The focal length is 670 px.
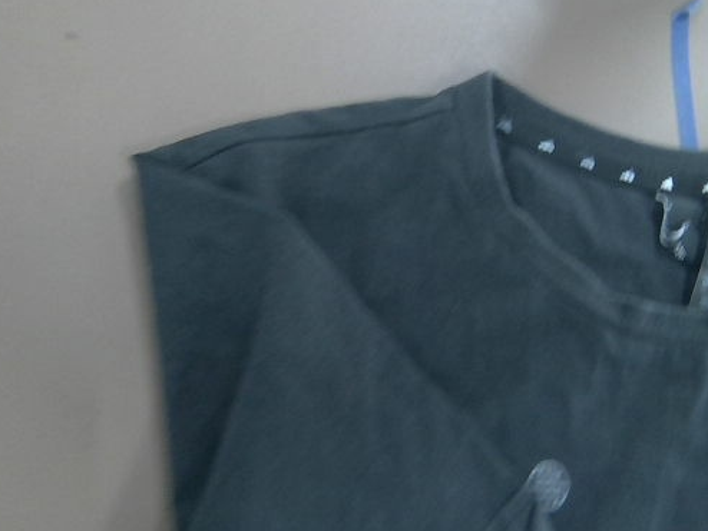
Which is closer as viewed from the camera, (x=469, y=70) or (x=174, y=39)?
(x=174, y=39)

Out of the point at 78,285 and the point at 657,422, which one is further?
the point at 657,422

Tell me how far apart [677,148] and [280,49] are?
0.19 metres

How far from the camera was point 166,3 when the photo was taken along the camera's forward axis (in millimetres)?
284

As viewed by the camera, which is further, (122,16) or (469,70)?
(469,70)

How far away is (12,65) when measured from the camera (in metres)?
0.27

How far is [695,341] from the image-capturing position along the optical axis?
0.28 meters

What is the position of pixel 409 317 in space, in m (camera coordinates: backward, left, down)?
(-0.268, -0.022, 0.021)

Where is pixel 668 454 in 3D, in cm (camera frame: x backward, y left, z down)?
(-26.6, -13.0, 7.8)

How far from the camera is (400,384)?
0.26m

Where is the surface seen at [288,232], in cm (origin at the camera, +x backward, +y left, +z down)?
(-26.6, 2.6, -1.3)

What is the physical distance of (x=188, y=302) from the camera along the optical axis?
25.2 cm

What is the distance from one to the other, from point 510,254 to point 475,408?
2.64 inches

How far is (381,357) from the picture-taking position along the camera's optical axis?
25.9 cm

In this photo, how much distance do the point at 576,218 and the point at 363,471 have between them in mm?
144

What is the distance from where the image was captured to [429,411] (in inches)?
10.06

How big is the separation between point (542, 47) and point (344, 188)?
12.0 cm

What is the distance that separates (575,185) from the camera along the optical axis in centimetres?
29.5

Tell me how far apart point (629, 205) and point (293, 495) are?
19.3 centimetres

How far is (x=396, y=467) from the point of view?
0.806 ft

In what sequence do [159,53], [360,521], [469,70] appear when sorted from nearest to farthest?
1. [360,521]
2. [159,53]
3. [469,70]

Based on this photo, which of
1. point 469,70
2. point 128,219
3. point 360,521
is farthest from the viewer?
point 469,70

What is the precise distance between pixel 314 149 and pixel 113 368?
0.378ft
